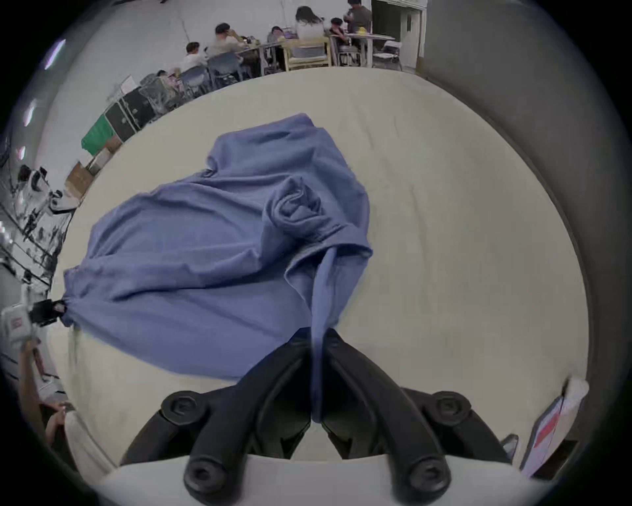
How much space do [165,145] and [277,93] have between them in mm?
378

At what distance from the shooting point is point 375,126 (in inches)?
10.93

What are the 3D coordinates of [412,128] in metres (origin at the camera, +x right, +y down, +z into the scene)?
(0.187, -0.241, 0.278)

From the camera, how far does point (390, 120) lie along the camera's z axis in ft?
0.938

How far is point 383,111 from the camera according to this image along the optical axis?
30.4cm

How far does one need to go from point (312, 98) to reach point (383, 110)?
7.16 inches

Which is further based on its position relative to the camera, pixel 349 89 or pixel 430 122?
pixel 349 89

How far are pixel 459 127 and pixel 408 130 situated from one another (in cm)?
17.8

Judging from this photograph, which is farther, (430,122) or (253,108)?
(253,108)

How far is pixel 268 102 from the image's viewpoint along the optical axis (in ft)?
1.261

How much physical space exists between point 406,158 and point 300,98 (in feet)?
1.051

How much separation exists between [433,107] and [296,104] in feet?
1.158

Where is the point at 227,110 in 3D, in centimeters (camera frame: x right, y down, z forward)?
(-26.4, -42.7, 41.3)

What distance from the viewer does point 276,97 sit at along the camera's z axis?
404 mm

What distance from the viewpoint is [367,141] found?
0.265 meters

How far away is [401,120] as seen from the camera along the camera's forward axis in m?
0.286

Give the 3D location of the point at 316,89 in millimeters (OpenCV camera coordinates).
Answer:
(1, -472, 404)

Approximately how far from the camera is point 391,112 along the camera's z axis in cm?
30.0

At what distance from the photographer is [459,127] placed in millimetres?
286

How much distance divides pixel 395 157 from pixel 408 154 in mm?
29
